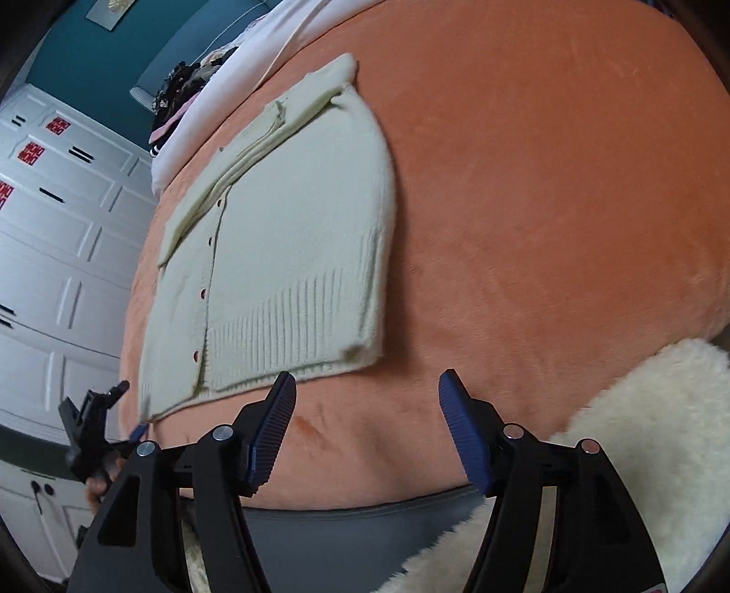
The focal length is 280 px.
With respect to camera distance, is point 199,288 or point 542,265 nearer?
point 542,265

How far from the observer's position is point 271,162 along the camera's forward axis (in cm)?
29.5

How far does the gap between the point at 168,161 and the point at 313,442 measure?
115.9 cm

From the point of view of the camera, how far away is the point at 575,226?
0.11 metres

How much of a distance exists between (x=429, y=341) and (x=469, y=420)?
0.212ft

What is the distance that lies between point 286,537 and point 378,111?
37.3 cm

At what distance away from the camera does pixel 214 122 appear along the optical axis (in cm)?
72.0

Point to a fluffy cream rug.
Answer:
(639, 433)

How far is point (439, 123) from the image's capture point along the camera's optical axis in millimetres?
182

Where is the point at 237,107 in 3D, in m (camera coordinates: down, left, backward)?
(-0.684, 0.435, -0.703)

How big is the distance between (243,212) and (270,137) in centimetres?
13.4

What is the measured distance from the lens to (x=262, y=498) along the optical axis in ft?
0.55

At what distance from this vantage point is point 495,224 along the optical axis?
0.453ft

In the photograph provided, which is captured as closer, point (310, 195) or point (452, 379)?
point (452, 379)

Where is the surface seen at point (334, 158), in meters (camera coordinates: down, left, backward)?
(-0.132, 0.028, -0.221)

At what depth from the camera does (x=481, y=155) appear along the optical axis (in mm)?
154

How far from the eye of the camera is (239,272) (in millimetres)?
246

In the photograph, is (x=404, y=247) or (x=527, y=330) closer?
(x=527, y=330)
